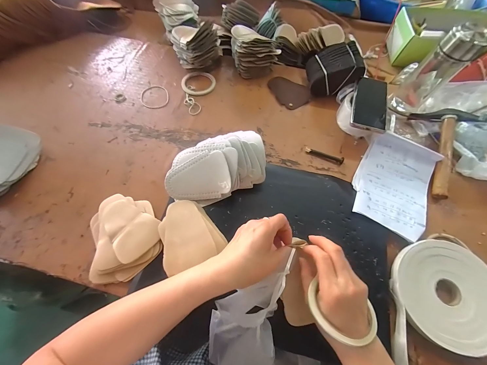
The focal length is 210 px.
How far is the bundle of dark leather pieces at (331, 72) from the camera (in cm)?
56.3
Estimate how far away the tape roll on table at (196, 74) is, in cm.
59.9
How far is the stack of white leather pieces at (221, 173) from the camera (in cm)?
41.5
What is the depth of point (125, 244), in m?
0.374
